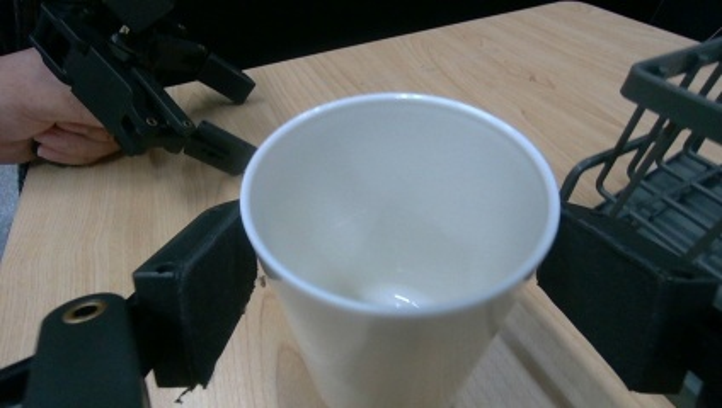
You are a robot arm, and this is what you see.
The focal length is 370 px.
Q: the depth at the spot at pixel (341,310)? No need to be exact. Write numbers in words.
A: Six centimetres
Q: the depth at the spot at pixel (46,228)? No need to be exact. Write numbers in words.
A: Twenty-two centimetres
Q: Do you have the cup in sight? Return a boolean.
A: True
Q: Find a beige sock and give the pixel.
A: Not in this picture
